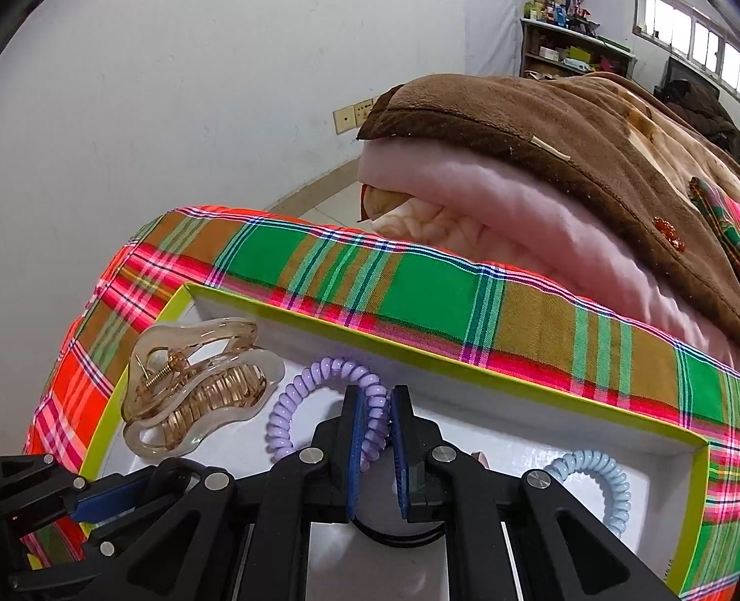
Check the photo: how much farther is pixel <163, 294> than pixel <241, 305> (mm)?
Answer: Roughly 50 mm.
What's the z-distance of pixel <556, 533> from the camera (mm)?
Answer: Depth: 42 mm.
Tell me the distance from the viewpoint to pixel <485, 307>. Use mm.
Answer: About 147 mm from the camera.
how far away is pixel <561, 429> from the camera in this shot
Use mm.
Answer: The camera is 98 mm from pixel <561, 429>.
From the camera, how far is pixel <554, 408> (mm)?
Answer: About 94 mm.
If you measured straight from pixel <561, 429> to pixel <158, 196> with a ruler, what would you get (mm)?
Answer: Roughly 904 mm in a straight line.
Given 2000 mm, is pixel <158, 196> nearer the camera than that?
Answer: yes
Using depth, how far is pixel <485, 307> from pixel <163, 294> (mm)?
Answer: They're about 210 mm apart.
